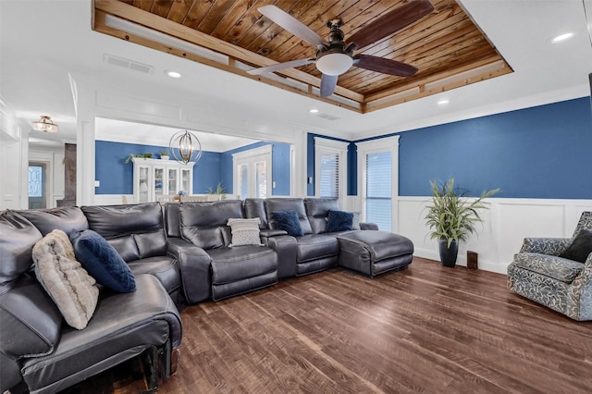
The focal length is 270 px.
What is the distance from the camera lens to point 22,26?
219 centimetres

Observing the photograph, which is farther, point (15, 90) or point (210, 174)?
point (210, 174)

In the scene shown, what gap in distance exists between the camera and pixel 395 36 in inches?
106

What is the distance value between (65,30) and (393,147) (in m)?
5.01

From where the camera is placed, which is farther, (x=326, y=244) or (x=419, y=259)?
(x=419, y=259)

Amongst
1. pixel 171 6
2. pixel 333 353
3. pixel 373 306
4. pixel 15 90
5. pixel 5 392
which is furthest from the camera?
pixel 15 90

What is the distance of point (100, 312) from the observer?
153cm

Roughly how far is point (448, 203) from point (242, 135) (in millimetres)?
3532

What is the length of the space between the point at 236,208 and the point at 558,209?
4.28 metres

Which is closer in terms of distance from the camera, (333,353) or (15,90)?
(333,353)

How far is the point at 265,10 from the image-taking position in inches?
67.9

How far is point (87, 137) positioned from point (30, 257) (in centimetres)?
224

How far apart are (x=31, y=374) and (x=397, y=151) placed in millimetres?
5498

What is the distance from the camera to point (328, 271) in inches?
155

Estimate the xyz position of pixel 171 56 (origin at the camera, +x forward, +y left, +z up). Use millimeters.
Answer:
(2654, 1219, 1373)

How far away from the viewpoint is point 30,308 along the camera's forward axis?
126 cm

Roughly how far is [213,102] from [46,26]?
6.31 feet

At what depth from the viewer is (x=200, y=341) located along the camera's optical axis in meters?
2.08

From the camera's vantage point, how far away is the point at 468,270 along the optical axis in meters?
4.09

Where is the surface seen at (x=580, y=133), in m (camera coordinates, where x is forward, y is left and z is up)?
(3.42, -3.59, 0.80)

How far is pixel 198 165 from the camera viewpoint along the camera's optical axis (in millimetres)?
8430

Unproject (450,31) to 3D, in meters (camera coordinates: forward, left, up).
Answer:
(2.63, -1.50, 1.60)

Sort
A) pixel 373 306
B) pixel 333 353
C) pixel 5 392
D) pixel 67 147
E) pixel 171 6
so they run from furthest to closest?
pixel 67 147 → pixel 373 306 → pixel 171 6 → pixel 333 353 → pixel 5 392
